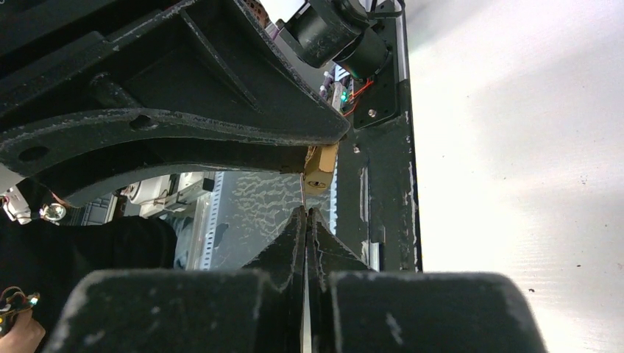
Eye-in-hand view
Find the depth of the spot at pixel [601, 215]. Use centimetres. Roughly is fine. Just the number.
24
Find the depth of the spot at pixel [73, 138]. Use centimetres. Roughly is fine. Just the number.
10
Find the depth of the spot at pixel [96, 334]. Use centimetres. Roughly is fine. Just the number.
3
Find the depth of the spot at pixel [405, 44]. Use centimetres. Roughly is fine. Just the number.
43
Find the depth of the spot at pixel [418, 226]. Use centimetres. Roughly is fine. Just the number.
35
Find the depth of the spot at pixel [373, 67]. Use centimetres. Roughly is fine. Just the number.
43
